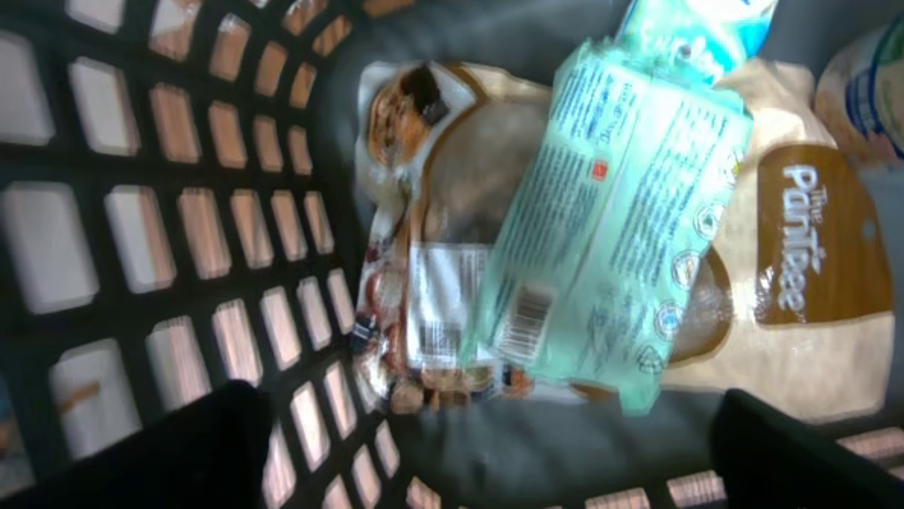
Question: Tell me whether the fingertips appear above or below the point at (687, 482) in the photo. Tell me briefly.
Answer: The fingertips appear above the point at (687, 482) in the photo.

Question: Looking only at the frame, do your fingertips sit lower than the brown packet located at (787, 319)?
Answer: Yes.

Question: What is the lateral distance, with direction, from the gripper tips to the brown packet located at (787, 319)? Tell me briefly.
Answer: Best guess: 11.5 centimetres to the right.

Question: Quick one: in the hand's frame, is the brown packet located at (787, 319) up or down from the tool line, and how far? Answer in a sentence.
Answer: Move the gripper 3.8 centimetres down.

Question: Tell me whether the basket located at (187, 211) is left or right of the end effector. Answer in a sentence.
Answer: I'd say left.

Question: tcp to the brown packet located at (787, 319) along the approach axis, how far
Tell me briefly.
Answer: Estimated 8.4 centimetres.

